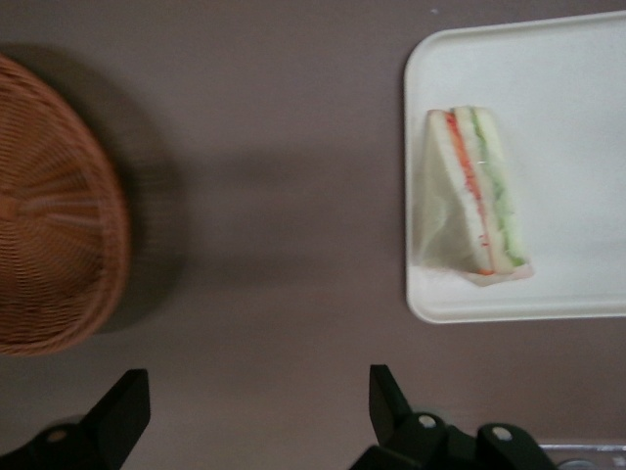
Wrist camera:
[request] How far from the camera would you say the surface at <169, 444> is?
[reply] 48.7 cm.
[request] Quick one: depth of the surface at <500, 222>?
[reply] 28.5 cm.
[request] For the surface at <588, 258> and the surface at <31, 426>, whose distance to the camera is larger?
[reply] The surface at <31, 426>.
[request] Which sits further from the lens, the surface at <338, 244> or the surface at <366, 74>?
[reply] The surface at <338, 244>.
[request] At what distance from the camera does the surface at <457, 350> appear?
[reply] 40.9 cm.
[request] Q: distance between the surface at <31, 426> and the surface at <338, 244>?
[reply] 47.4 cm.
